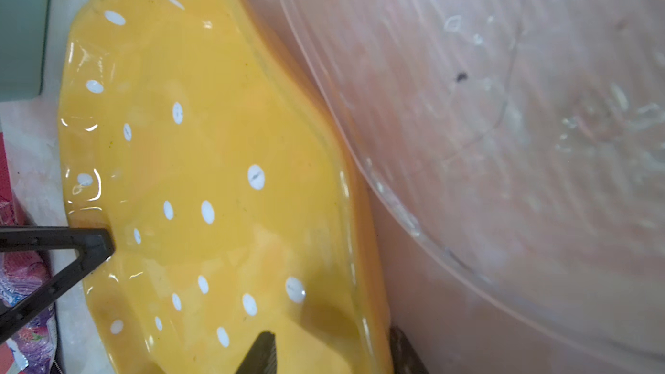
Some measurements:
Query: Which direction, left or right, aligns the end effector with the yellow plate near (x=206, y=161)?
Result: Left
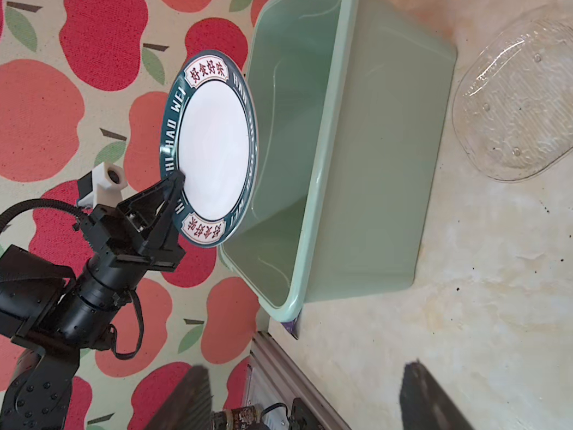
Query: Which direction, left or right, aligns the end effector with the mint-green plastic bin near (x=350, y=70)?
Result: Right
